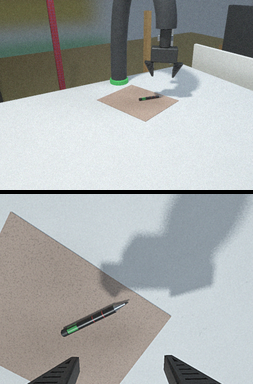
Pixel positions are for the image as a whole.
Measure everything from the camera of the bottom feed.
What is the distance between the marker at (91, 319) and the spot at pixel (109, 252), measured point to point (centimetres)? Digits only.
9.7

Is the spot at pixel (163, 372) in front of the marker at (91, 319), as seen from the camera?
no

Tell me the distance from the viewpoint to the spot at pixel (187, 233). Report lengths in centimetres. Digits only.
20.9

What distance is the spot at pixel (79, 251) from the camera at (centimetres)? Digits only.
21.3

